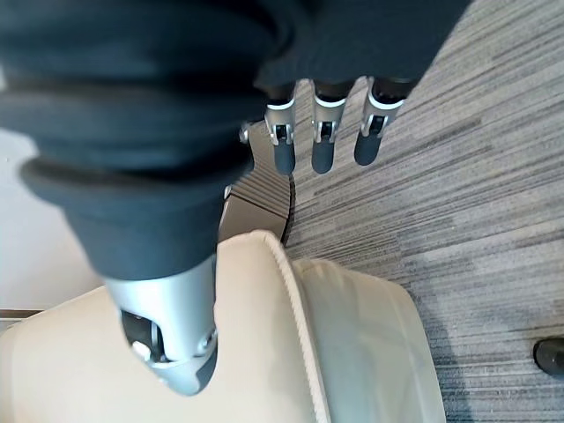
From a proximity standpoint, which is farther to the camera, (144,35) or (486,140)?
(486,140)

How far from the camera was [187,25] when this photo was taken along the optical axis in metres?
0.042

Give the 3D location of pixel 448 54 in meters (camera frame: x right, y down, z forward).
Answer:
(0.409, -0.397, 0.629)

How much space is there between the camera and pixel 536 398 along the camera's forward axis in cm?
42.7

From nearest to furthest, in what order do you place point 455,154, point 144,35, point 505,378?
point 144,35 < point 505,378 < point 455,154

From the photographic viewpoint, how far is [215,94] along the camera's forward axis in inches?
2.00

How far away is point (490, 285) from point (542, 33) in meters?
0.510

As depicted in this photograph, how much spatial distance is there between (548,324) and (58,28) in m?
0.651

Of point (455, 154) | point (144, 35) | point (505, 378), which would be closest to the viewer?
point (144, 35)

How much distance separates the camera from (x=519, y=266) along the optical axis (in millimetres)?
475

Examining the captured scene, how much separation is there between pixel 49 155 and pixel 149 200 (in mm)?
19

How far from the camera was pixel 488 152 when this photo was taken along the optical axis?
53.8 centimetres

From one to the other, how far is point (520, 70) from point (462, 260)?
1.299ft

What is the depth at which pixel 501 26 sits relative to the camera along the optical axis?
22.50 inches

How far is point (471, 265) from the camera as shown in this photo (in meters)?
0.516

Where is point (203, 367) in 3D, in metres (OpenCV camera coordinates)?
(-0.025, 0.052, 0.103)

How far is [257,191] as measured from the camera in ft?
2.295

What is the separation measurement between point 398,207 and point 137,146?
0.649 meters

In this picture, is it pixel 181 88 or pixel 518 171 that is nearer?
pixel 181 88

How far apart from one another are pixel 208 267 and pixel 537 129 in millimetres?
681

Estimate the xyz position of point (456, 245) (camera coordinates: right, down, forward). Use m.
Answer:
(0.360, 0.036, 0.537)

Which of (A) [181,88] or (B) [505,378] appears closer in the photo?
(A) [181,88]

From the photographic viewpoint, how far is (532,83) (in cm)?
51.8
